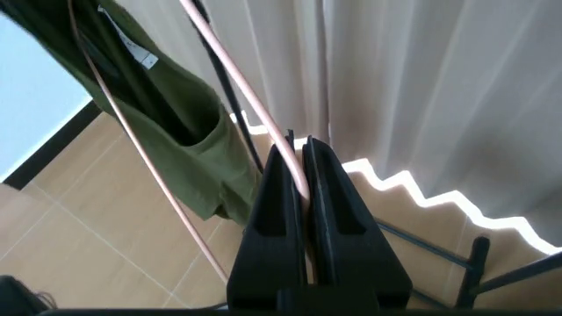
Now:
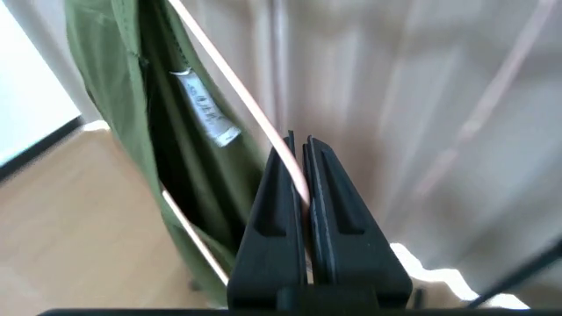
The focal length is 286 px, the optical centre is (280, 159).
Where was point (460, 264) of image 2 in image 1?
[530, 214]
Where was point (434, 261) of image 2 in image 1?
[498, 211]
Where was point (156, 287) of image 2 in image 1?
[211, 237]
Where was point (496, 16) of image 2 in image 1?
out of view
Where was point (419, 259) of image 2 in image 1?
[480, 208]
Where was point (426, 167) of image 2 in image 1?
[503, 103]
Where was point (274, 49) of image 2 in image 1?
out of view
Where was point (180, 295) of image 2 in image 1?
[234, 244]
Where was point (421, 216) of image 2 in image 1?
[489, 161]
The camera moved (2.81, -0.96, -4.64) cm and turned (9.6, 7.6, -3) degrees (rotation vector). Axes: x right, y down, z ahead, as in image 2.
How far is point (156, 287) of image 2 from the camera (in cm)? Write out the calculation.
Match in image 1: (211, 237)
Lens distortion: small
Corrected for the turn = (211, 237) rotated by (-9.6, -7.6, 3) degrees = (157, 291)
Shift in y = 291 - 287 = 4 px, too small to triangulate
Estimated depth ≈ 104.9 cm
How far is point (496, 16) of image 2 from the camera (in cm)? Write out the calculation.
Match in image 1: out of view, so can't triangulate
Estimated depth ≈ 45.4 cm
